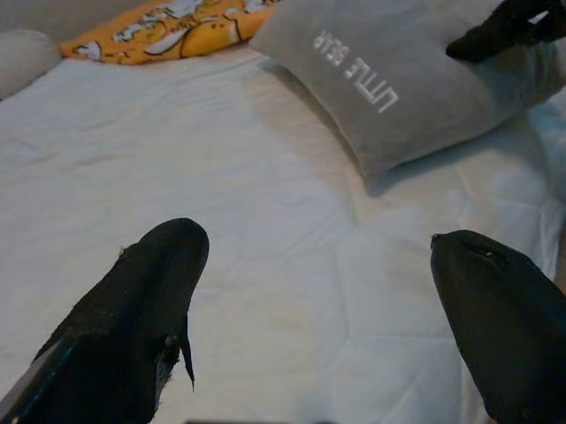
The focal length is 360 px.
Q1. Say the depth of the surface at (x=269, y=49).
A1. 57.8 centimetres

Q2. What is the depth value of the surface at (x=82, y=266)?
A2. 42.1 centimetres

Q3. I want to know how far the surface at (x=269, y=49) is from the surface at (x=232, y=172).
A3. 23.8 centimetres

Q4. What's nearer the camera in this picture, the surface at (x=92, y=256) or the surface at (x=142, y=293)?
A4. the surface at (x=142, y=293)

Q5. Let me check the distance from the surface at (x=240, y=121) to the surface at (x=142, y=293).
A5. 52.0 centimetres

